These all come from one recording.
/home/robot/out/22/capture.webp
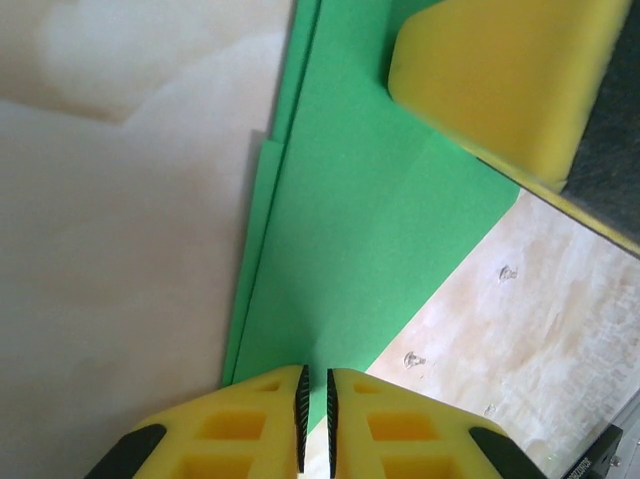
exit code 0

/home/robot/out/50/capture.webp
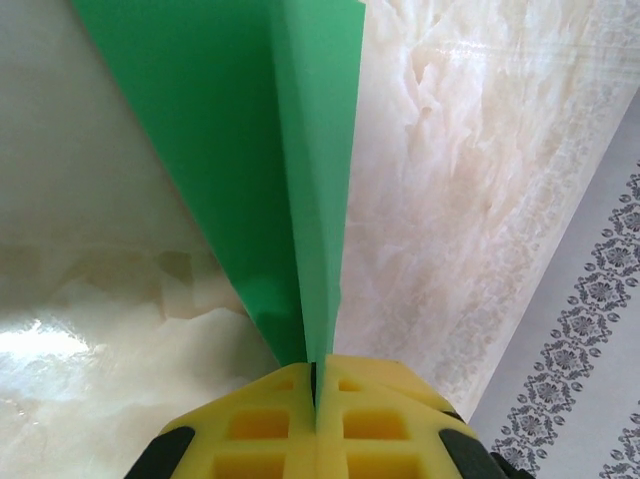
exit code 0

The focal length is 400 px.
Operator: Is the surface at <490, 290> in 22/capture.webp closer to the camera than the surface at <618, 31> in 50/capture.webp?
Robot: yep
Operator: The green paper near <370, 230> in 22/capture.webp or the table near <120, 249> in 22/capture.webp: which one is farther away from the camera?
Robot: the green paper
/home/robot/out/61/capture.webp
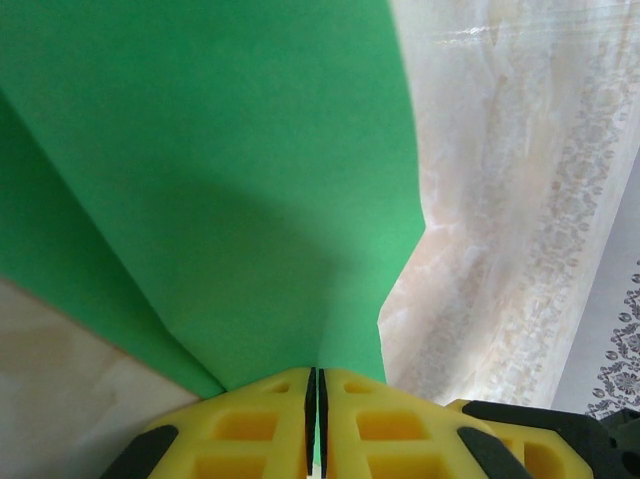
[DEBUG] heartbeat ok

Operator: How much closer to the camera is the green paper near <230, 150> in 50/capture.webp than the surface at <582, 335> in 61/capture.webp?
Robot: 490 mm
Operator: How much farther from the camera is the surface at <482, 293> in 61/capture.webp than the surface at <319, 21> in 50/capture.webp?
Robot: 77 mm
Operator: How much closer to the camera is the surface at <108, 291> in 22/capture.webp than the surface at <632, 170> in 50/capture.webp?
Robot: 545 mm
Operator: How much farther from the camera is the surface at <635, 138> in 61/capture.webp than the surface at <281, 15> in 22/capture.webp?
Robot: 392 mm
